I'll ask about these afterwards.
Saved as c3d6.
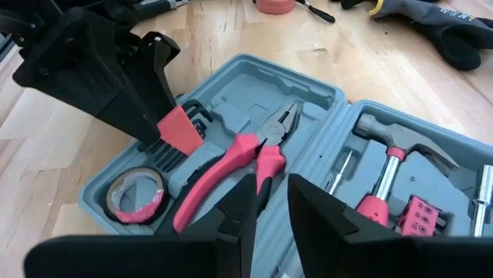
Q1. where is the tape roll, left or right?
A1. Left.

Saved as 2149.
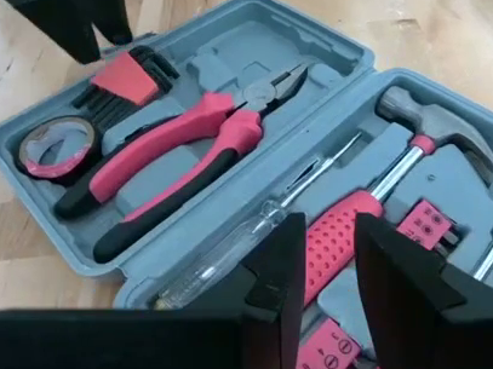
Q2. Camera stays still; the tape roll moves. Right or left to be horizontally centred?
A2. Right.

